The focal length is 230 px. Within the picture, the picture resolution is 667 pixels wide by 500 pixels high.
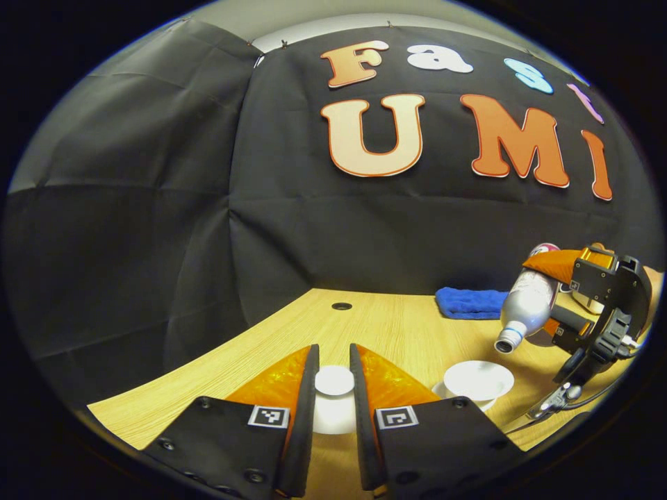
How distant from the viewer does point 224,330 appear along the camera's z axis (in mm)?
625

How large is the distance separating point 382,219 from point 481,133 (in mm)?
442

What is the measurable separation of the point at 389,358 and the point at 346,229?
45.7 centimetres

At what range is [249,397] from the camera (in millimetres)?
73

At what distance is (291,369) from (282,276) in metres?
0.646

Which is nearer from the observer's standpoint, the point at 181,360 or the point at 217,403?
the point at 217,403

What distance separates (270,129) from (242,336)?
28.41 inches

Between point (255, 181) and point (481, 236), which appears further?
point (255, 181)

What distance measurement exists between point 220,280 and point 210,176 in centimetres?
37.1

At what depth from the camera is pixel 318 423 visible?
0.067m

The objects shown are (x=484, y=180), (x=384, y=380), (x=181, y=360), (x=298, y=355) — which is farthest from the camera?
(x=484, y=180)

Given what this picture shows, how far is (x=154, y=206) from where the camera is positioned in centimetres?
39.4

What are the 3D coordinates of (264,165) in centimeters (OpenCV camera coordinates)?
(-22.9, -32.1, 66.9)

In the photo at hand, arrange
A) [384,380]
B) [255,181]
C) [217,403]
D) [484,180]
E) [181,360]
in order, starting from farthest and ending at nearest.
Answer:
[255,181]
[484,180]
[181,360]
[384,380]
[217,403]

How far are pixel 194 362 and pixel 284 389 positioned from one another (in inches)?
10.66

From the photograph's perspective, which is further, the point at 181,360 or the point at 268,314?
the point at 268,314

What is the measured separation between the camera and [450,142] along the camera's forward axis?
50.5cm

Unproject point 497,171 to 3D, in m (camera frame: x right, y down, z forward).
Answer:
(0.466, -0.256, 0.470)

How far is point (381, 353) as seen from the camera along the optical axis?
1.129 feet

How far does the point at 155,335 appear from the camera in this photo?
14.48 inches

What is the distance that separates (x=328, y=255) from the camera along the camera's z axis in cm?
71.4

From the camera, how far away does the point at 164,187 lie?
1.362 ft

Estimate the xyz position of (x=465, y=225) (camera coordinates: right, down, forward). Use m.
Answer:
(0.377, -0.082, 0.555)
